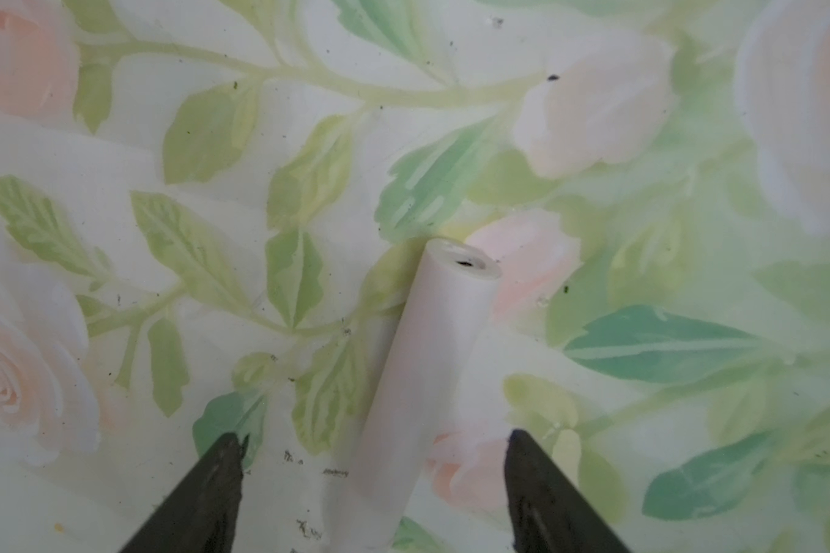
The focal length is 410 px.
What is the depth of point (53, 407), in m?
0.201
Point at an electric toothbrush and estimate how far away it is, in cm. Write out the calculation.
Pixel: (429, 366)
Edge pixels: (368, 411), (436, 437)
Apparent size = √((436 − 368)² + (437 − 411)²) = 73 px
True size ≈ 2.4 cm
Depth = focal length × true size / apparent size = 410 × 2.4 / 73 = 13.5 cm
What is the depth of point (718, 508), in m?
0.142
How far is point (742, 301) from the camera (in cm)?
12.3
